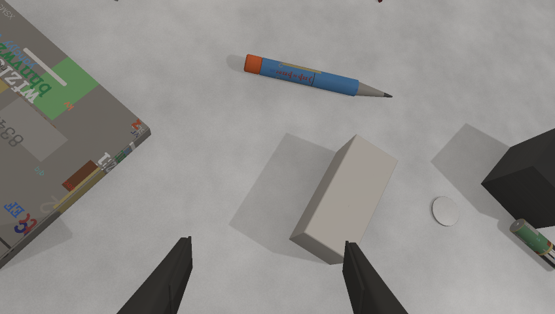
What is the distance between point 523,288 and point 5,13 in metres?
0.440

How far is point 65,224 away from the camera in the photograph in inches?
9.52

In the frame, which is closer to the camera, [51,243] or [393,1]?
[51,243]

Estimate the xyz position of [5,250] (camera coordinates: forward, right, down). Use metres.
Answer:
(0.219, -0.159, 0.055)

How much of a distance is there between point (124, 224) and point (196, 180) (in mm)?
56

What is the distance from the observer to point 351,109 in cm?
31.6

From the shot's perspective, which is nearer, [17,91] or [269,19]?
[17,91]

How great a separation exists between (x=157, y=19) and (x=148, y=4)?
0.016 meters

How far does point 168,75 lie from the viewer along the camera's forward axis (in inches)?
11.41

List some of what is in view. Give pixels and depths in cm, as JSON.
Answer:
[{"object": "battery", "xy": [534, 241], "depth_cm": 29.9}, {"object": "marker", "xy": [309, 77], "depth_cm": 30.2}, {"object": "block", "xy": [344, 200], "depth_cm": 24.5}, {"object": "cube", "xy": [527, 180], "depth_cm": 28.3}, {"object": "coin", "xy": [445, 211], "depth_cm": 30.2}]

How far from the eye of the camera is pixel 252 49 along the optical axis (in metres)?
0.314

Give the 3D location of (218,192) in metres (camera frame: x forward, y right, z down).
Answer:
(0.270, -0.043, 0.026)

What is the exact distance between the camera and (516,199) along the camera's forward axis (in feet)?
0.992

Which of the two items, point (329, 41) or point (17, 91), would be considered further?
point (329, 41)

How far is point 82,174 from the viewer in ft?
0.792

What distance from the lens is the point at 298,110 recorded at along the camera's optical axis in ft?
1.000

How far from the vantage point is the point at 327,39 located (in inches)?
13.14

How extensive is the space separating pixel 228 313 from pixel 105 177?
12.4 centimetres
